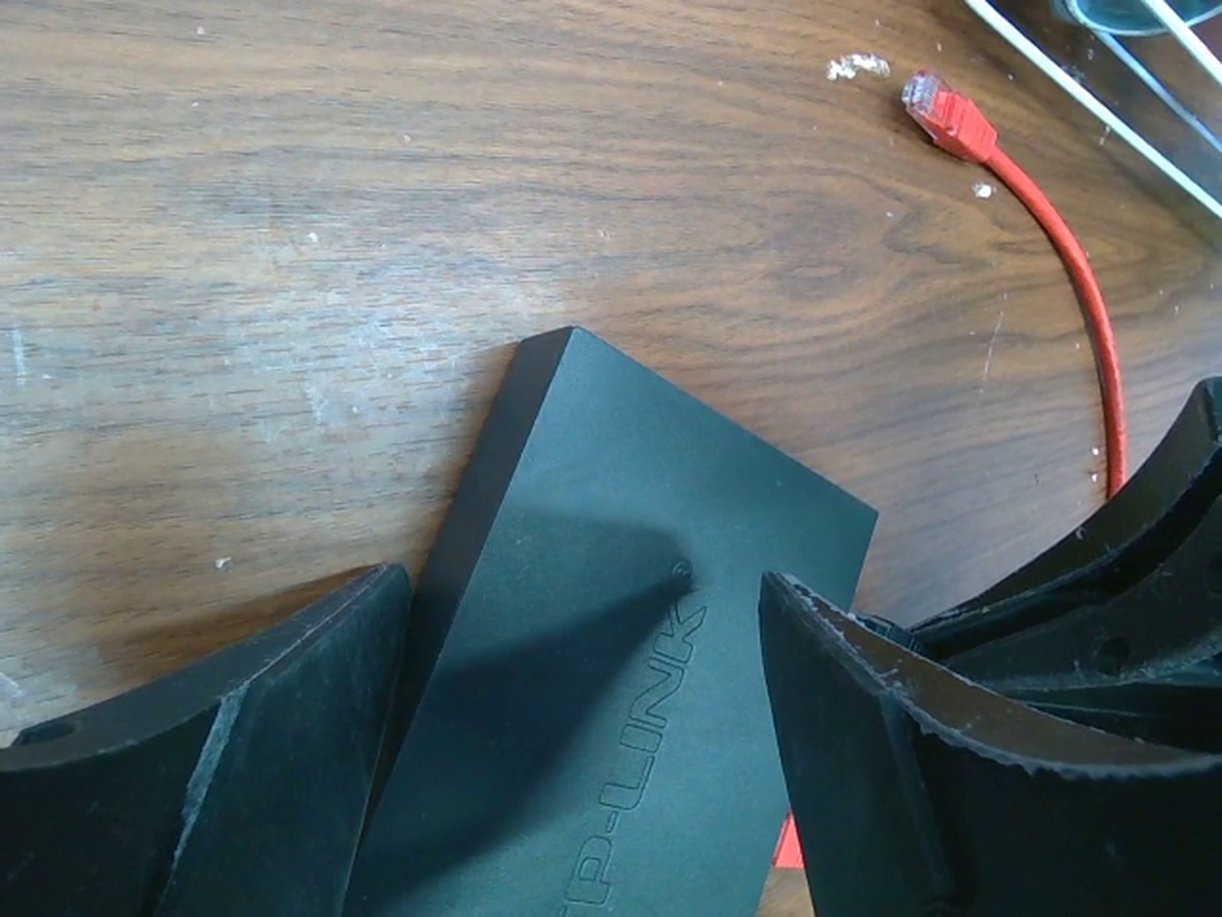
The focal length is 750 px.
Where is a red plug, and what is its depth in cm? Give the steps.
Location: (948, 115)
Edges: (932, 137), (968, 100)
Size in pixels = √((968 - 932)² + (137 - 100)²) = 52 px
Real size ≈ 1.5 cm
Depth = focal length × real size / size in pixels = 750 × 1.5 / 52 = 21.6 cm
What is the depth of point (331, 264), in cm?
14.4
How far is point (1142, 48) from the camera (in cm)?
30.5
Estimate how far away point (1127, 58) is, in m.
0.273
